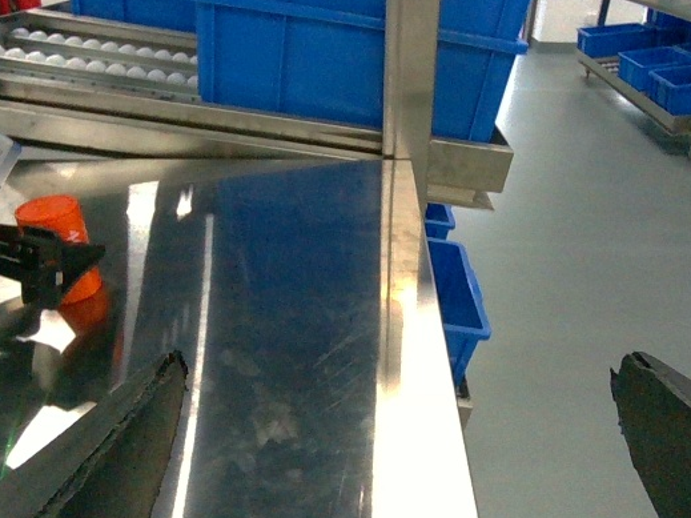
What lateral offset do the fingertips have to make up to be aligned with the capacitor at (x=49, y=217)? 24.8cm left or so.
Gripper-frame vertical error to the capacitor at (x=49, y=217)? Go 11.9cm down.
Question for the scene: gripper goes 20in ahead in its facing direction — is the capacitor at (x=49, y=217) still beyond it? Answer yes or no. no
